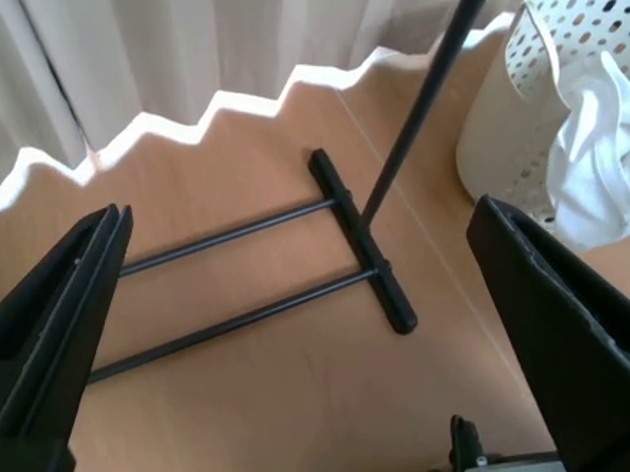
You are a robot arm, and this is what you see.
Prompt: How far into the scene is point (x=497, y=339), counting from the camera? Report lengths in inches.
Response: 34 inches

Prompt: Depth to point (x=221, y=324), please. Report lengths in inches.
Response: 32 inches

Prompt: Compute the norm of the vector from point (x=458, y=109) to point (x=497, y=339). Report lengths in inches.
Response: 21 inches

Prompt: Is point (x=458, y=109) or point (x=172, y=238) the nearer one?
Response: point (x=172, y=238)

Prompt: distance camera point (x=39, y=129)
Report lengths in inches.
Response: 31 inches

